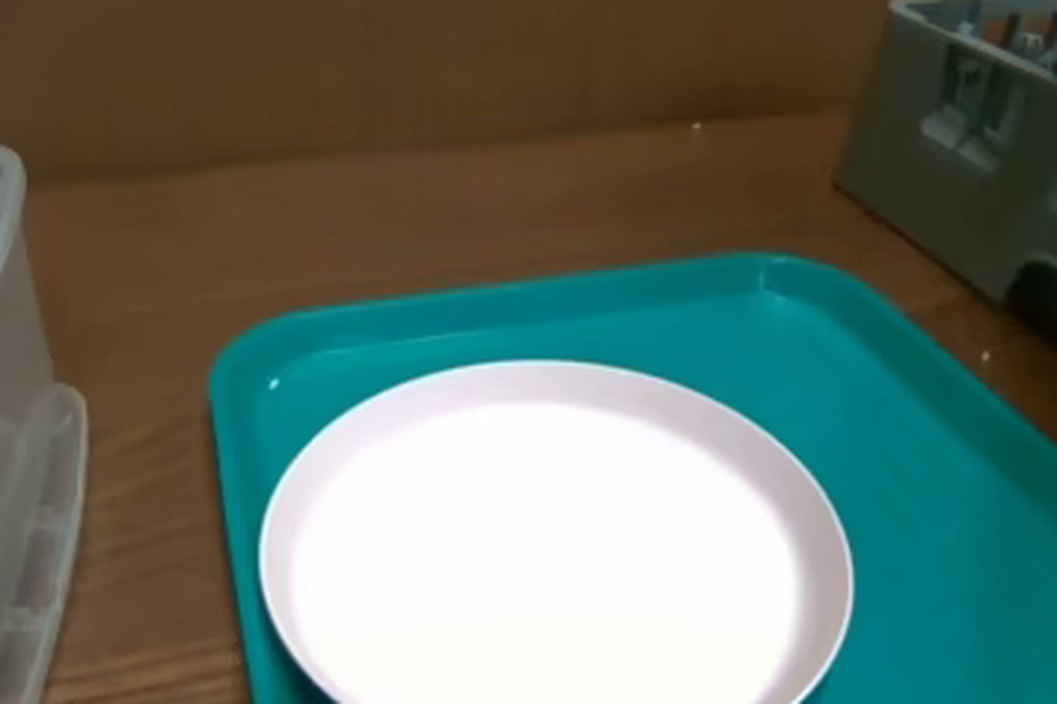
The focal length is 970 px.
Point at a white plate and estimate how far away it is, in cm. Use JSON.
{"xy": [556, 562], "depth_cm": 32.1}
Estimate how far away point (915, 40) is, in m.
0.522
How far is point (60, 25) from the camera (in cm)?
51.0
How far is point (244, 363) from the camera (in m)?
0.391
